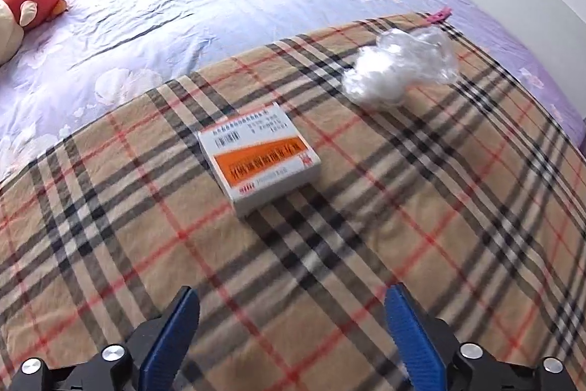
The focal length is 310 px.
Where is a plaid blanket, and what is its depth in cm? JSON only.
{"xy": [460, 194], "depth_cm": 17.7}
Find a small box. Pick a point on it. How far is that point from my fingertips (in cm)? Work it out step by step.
Where the fingertips would meet: at (291, 290), depth ≈ 13.1 cm
Small box: at (259, 158), depth ≈ 15.5 cm
Forward = object depth − fingertip depth = 15.5 − 13.1 = 2.4 cm
Right of the fingertips ≈ -1.7 cm
Down from the fingertips ≈ -6.1 cm
Distance = √(forward² + right² + down²) = √(2.4² + (-1.7)² + (-6.1)²) = 6.8 cm
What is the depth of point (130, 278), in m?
0.14
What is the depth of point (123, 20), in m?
0.62
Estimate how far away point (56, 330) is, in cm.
11.8
